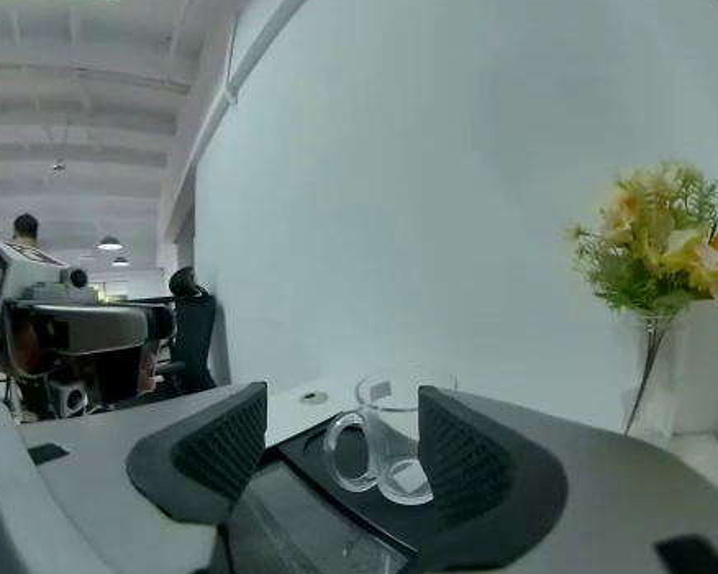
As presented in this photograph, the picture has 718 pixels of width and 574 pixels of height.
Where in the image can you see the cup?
[384,451]

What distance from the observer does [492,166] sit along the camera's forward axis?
0.32 metres

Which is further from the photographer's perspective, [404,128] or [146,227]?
[146,227]

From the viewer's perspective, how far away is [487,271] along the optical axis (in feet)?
1.14

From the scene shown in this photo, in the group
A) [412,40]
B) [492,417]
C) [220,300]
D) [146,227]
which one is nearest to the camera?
[492,417]

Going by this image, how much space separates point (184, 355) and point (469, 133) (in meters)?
1.55

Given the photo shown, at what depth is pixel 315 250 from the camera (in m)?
0.62

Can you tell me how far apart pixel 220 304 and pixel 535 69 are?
4.912 feet

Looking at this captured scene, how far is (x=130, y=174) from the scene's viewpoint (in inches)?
110.77

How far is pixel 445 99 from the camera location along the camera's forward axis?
13.48 inches

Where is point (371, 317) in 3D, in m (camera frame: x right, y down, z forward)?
(0.026, 0.064, 0.522)

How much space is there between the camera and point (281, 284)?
762 millimetres

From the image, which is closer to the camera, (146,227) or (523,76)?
(523,76)

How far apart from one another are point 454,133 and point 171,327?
45.0 centimetres

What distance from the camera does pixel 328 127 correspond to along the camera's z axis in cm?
54.2

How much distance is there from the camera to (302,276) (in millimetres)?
676

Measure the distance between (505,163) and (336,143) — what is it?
38.7 centimetres

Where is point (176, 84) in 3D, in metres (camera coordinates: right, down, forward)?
(-1.775, -1.936, 1.571)
